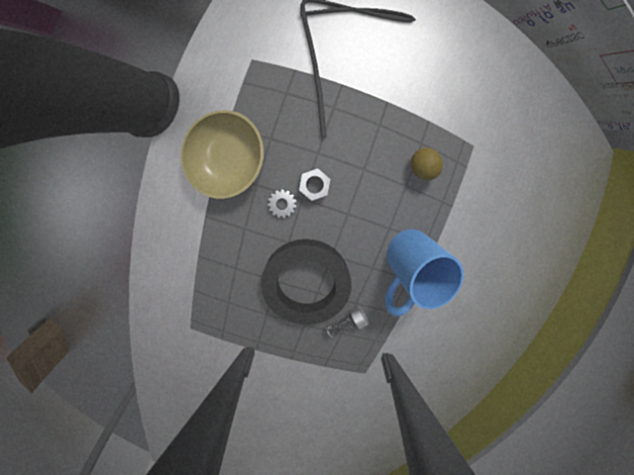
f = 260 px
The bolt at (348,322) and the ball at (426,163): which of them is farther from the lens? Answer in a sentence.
Seen from the camera, of the bolt at (348,322) and the ball at (426,163) the further one is the bolt.

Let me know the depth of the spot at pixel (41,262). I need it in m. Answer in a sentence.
The distance between the lens and the spot at pixel (41,262) is 1.337m.

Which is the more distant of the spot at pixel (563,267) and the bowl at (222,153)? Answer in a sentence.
Of the two, the spot at pixel (563,267) and the bowl at (222,153), the farther is the spot at pixel (563,267).

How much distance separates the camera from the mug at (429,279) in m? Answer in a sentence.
The estimated depth of the mug at (429,279) from the camera is 0.304m.

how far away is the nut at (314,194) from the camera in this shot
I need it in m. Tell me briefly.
The camera is separated from the nut at (314,194) by 0.289m.

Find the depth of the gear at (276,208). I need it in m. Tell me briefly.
Measured from the camera, the gear at (276,208) is 0.303m away.

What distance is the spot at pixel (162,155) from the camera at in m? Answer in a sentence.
The spot at pixel (162,155) appears at a camera distance of 0.285m.

